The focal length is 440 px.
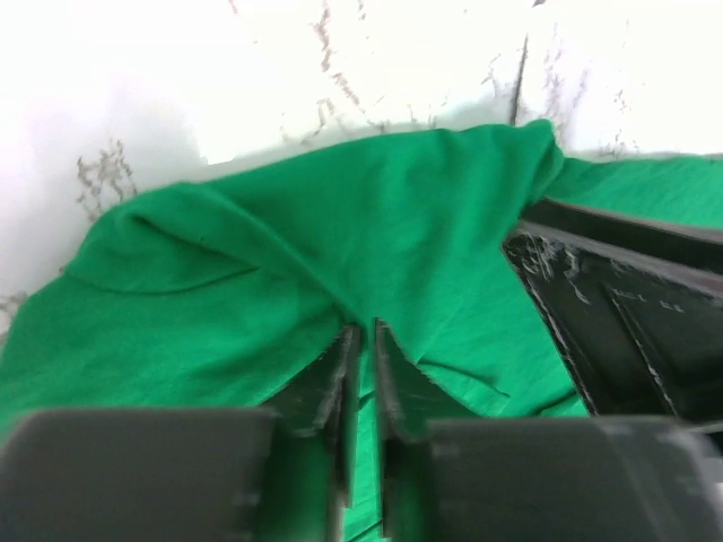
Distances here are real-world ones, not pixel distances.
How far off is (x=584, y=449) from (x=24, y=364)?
137 mm

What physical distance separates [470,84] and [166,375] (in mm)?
150

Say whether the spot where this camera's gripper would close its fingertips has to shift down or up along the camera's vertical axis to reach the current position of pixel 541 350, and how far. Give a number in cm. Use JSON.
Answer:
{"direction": "down", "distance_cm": 3.5}

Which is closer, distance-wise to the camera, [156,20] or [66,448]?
[66,448]

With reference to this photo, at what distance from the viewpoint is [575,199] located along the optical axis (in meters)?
0.223

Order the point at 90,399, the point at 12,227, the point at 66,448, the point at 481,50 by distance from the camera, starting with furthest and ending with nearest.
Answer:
the point at 481,50 > the point at 90,399 > the point at 12,227 > the point at 66,448

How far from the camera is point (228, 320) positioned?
150mm

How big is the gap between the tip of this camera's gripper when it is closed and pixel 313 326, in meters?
0.032

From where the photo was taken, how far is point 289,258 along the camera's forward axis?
0.486 feet

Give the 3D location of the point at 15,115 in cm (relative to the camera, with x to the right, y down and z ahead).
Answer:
(-8.0, -3.6, 9.9)

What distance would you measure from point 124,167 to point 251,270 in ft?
0.162

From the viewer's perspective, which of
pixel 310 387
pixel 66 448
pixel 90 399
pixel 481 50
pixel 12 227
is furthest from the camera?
pixel 481 50

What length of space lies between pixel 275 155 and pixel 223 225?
28 millimetres

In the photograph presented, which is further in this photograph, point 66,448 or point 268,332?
point 268,332

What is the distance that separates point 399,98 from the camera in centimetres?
15.3

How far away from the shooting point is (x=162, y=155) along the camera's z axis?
0.392 ft

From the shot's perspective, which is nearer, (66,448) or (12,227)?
(66,448)

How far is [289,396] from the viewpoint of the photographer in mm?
82

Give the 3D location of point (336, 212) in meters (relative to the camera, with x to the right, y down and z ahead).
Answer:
(-0.011, -0.021, 0.155)

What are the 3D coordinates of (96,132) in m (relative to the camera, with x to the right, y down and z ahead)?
(-0.067, -0.035, 0.109)

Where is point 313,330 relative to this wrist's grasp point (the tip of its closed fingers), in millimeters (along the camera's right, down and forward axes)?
(-20, 4, 26)

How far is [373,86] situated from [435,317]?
0.105 metres

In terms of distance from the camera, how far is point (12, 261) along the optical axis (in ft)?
0.367

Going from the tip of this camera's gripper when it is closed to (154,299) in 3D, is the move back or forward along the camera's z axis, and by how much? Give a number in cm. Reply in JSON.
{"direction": "back", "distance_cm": 1.9}

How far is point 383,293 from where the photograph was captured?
0.596 feet

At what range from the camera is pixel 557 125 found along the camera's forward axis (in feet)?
0.679

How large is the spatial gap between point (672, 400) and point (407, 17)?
5.98 inches
